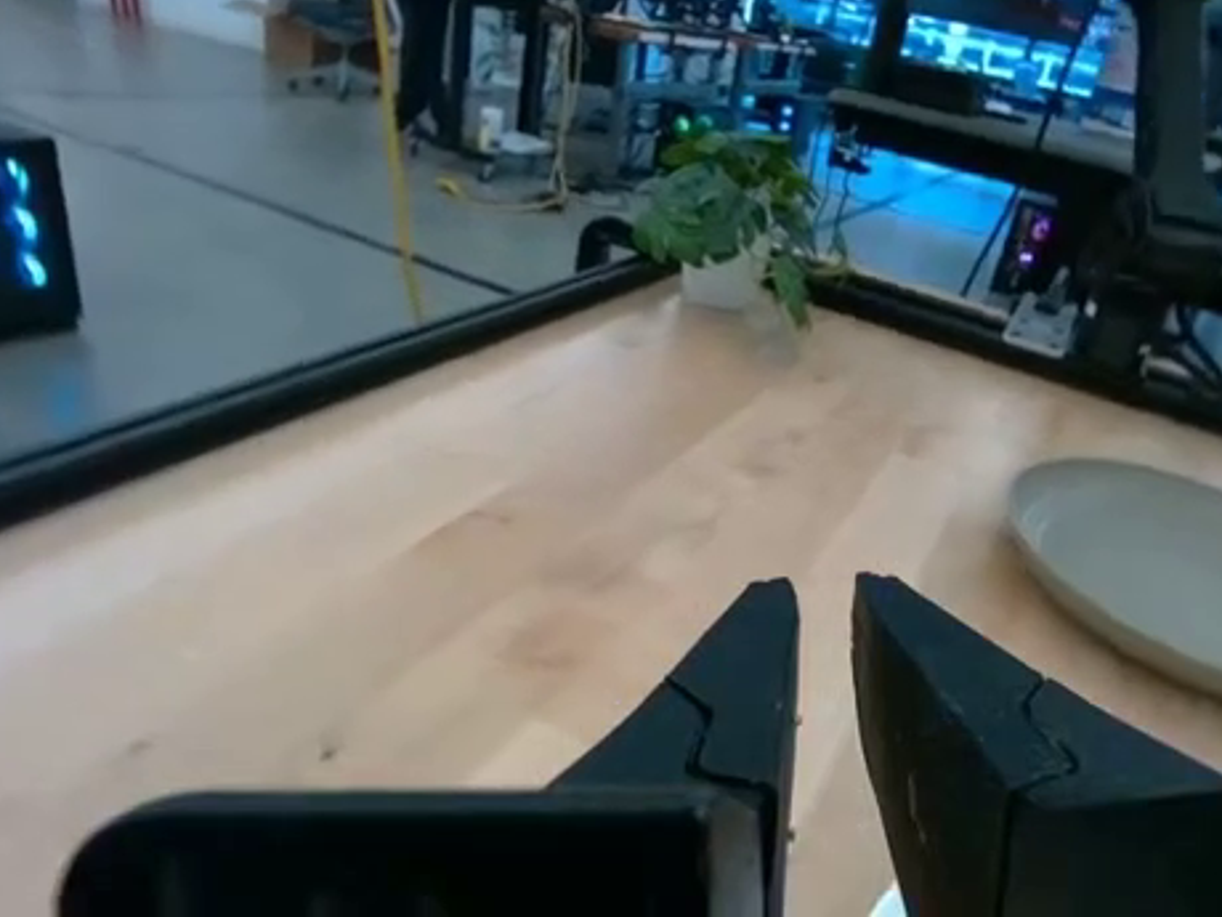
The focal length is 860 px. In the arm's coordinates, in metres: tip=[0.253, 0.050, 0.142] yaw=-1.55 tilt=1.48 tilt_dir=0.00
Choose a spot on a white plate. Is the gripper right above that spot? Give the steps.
White plate: pixel (1220, 596)
Where the gripper would land: below the picture
Gap right in the picture: about 0.272 m
Gap up in the picture: about 0.267 m
Picture right, in the arm's axes = (cos(yaw), sin(yaw)) = (cos(-1.55), sin(-1.55)) = (0.021, -1.000)
Picture up, in the arm's axes = (-sin(yaw), cos(yaw)) = (1.000, 0.021)
Move = gap right * picture right + gap up * picture up = 0.272 * (0.021, -1.000) + 0.267 * (1.000, 0.021) = (0.273, -0.266) m
Goal = tip + move = (0.253, 0.050) + (0.273, -0.266) = (0.526, -0.216) m
Length of the move = sqrt(0.273^2 + (-0.266)^2) = 0.381 m
Lined up (within 0.02 m)? 0.381 >= 0.02, so no
